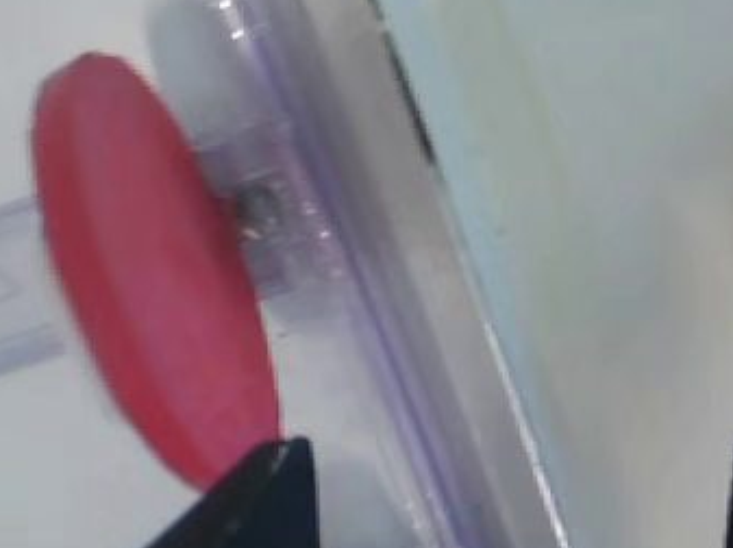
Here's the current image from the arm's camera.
What left-right shift would put the TCP in line with the rack rail at <290, 272>? Round it. Left 5 centimetres
How far left or right, up or down, and forward or back must the fingertips move to reach the tomato slice at <157, 268>? Round it. Left 5 centimetres, up 1 centimetre and forward 5 centimetres
how far do I still have to push forward to be even with the rack rail at <290, 272>
Round it. 12 centimetres
